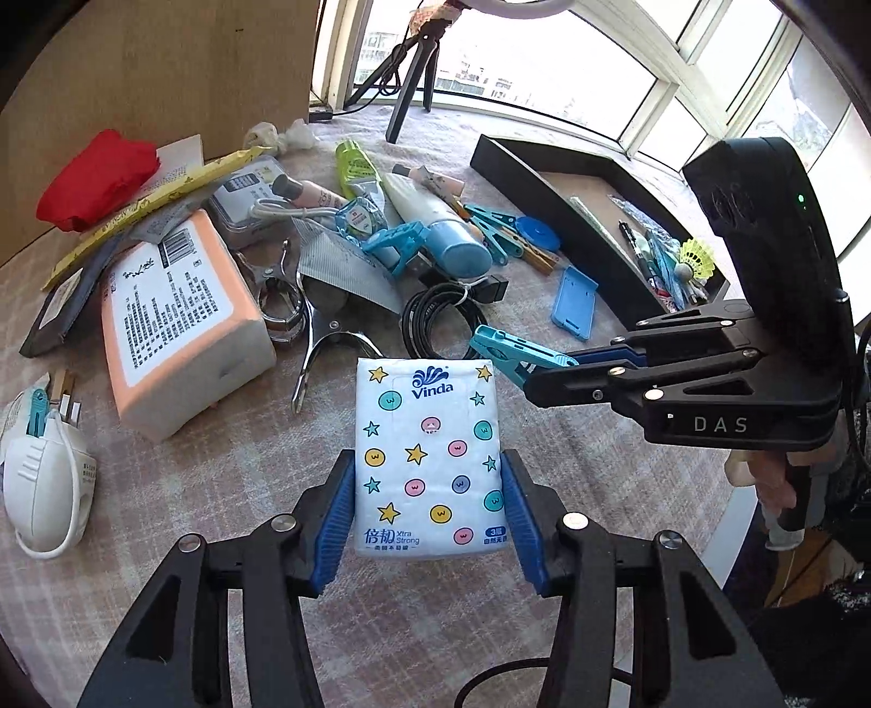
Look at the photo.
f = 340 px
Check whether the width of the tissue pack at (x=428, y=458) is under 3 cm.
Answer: No
